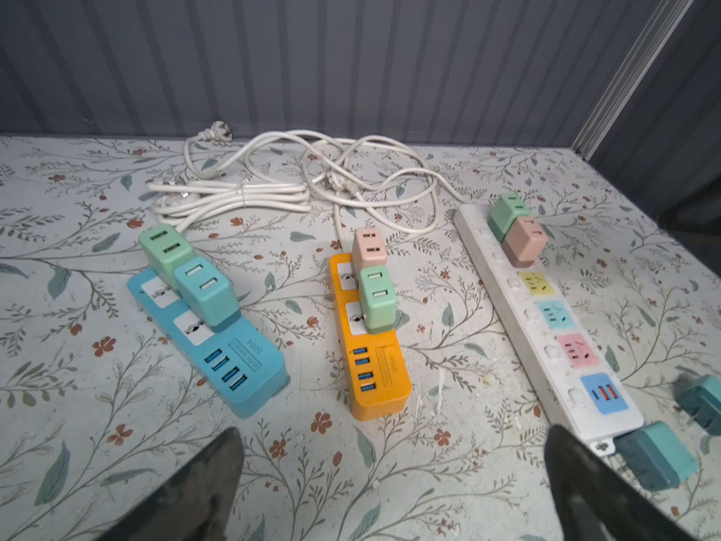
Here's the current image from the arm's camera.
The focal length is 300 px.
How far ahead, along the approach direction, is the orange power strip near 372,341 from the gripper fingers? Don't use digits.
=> Sixteen centimetres.
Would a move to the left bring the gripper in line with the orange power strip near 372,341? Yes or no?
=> Yes.
